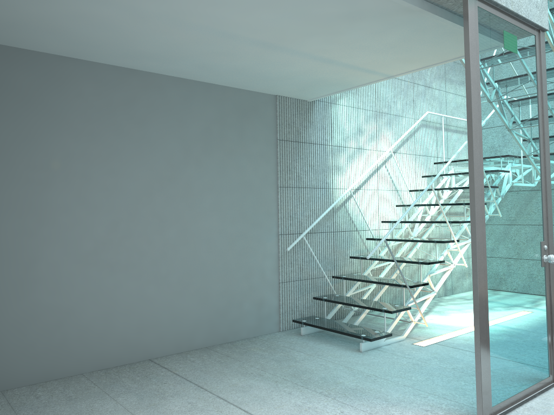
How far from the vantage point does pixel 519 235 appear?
8.33 ft

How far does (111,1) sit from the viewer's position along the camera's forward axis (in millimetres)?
2274

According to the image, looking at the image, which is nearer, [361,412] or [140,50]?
[361,412]

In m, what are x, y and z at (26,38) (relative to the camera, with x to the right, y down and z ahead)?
(-1.42, -0.87, 2.72)

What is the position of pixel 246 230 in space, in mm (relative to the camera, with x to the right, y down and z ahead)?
(-241, 318, 3852)

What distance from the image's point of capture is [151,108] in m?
3.39

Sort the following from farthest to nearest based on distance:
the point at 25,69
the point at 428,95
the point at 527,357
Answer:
the point at 428,95, the point at 25,69, the point at 527,357

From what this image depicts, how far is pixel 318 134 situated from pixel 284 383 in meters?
2.33

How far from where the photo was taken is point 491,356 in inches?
90.7

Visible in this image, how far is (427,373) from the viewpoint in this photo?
115 inches

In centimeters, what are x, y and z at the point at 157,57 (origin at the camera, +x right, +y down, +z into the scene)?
(-77, -86, 307)

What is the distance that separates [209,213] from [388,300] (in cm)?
230

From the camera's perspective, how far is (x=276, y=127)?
4097mm

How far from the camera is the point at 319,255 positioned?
14.2 ft

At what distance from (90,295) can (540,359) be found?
269 cm

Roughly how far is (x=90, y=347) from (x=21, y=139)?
1.36 m

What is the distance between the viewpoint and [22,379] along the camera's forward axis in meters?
2.80

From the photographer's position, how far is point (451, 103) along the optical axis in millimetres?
5829

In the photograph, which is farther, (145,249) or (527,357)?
(145,249)

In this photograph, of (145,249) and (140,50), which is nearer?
(140,50)

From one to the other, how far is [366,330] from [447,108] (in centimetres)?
332

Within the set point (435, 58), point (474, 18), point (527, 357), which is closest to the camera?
point (474, 18)

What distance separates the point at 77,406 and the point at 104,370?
0.57m
